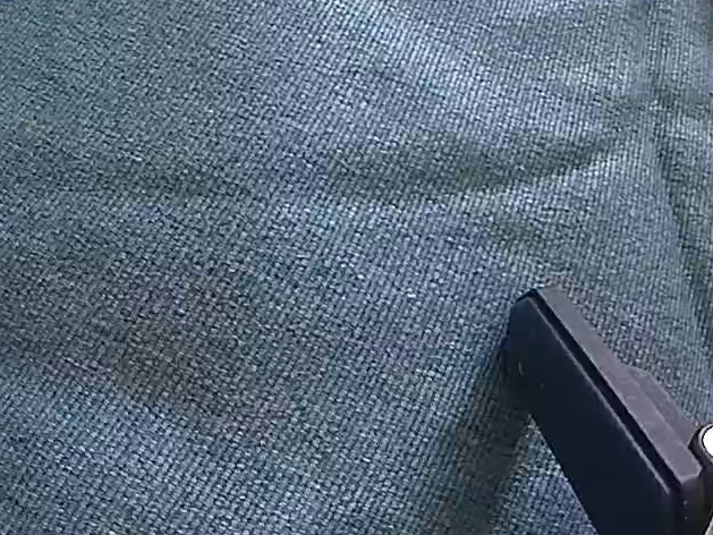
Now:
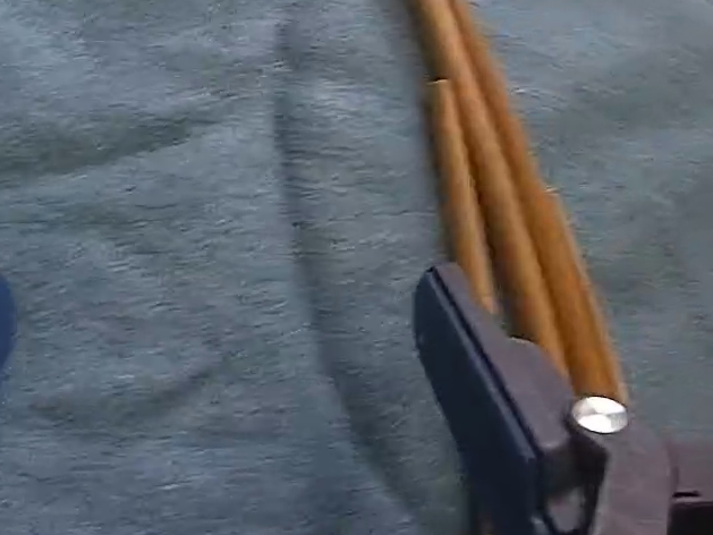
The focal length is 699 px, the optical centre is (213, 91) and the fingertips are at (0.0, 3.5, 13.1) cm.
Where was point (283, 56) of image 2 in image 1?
[657, 96]
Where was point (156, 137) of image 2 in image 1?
[565, 161]
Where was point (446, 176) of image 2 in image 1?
out of view
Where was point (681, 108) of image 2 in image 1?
out of view
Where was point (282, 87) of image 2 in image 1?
[660, 123]
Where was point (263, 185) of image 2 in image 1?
[657, 210]
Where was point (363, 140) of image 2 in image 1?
out of view
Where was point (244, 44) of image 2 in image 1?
[624, 83]
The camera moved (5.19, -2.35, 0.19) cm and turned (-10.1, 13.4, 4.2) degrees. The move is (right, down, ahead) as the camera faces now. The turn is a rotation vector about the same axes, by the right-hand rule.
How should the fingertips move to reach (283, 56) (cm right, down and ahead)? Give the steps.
Match in image 1: (657, 96)
Lens distortion: too large to triangulate
Depth by eye ≈ 15.4 cm
Right of the camera = (x − centre x) × depth / focal length = (283 − 213) × 15.4 / 699 = 1.5 cm
Down from the camera = (y − centre y) × depth / focal length = (56 − 91) × 15.4 / 699 = -0.8 cm
From the fingertips = (right, down, depth) − fingertips = (1.5, -0.8, 15.4) − (0.0, 3.5, 13.1) = (1.5, -4.3, 2.3) cm
Between the fingers? no
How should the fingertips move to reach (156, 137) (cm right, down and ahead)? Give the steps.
Match in image 1: (565, 161)
Lens distortion: too large to triangulate
Depth by eye ≈ 14.1 cm
Right of the camera = (x − centre x) × depth / focal length = (156 − 213) × 14.1 / 699 = -1.1 cm
Down from the camera = (y − centre y) × depth / focal length = (137 − 91) × 14.1 / 699 = 0.9 cm
From the fingertips = (right, down, depth) − fingertips = (-1.1, 0.9, 14.1) − (0.0, 3.5, 13.1) = (-1.1, -2.6, 1.0) cm
Between the fingers? no
